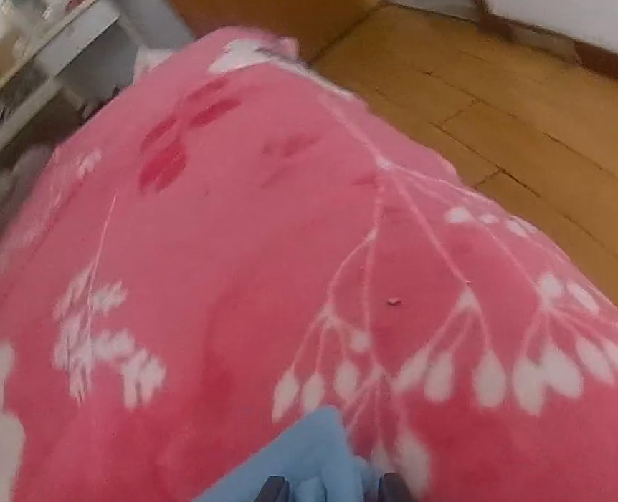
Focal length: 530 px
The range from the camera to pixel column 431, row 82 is 1.38 meters.
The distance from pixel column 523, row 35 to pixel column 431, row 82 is 0.28 meters.
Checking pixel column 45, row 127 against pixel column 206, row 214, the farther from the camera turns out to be pixel column 45, row 127.
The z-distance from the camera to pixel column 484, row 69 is 1.31 meters.
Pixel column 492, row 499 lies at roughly 0.14 meters from the camera.
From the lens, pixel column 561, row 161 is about 0.95 meters away.
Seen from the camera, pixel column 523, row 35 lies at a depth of 1.24 meters.
